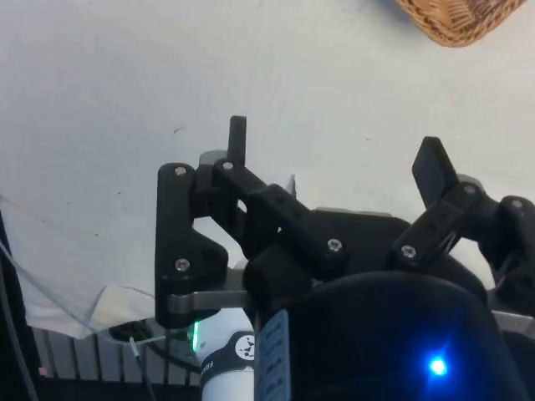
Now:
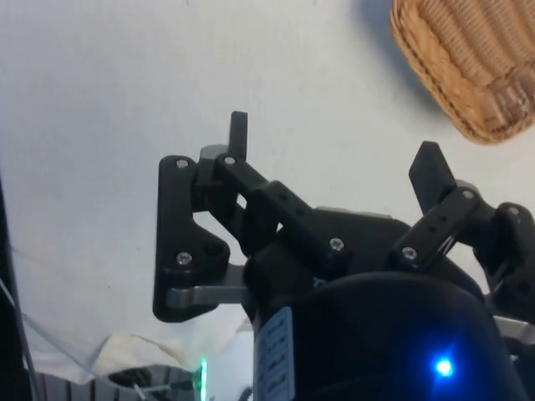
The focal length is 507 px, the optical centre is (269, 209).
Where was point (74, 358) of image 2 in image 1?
[73, 313]
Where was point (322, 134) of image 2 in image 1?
[288, 55]
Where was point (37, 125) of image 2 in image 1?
[1, 59]
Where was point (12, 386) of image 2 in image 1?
[15, 343]
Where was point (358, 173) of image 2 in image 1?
[332, 98]
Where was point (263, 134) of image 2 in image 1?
[227, 58]
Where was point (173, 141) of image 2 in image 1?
[136, 70]
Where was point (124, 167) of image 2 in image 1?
[92, 102]
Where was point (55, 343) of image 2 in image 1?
[52, 297]
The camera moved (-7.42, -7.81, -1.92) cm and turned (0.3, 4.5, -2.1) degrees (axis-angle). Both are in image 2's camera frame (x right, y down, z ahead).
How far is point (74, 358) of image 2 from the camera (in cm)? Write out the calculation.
Match in image 1: (73, 313)
Lens distortion: small
Without the rotation = (73, 313) rotated by (-0.3, -4.5, 2.1) degrees = (22, 311)
Disparity in x = 22 - 74 = -52 px
Pixels from centre = 22 - 269 = -247 px
Depth = (focal length · move right - pixels from centre · move ahead) / disparity = (507 · (-7.42) - (-247) · (-1.92)) / (-52) = (-3761.94 - 474.24) / (-52) = -4236.18 / (-52) = 81.5 cm
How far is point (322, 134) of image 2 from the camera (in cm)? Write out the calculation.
Match in image 1: (288, 55)
Lens distortion: small
Without the rotation = (288, 55) rotated by (-0.3, -4.5, 2.1) degrees = (254, 58)
Disparity in y = 58 - 134 = -76 px
Pixels from centre = 58 - 209 = -151 px
Depth = (focal length · move down - pixels from centre · move ahead) / disparity = (507 · (-7.81) - (-151) · (-1.92)) / (-76) = (-3959.67 - 289.92) / (-76) = -4249.59 / (-76) = 55.9 cm
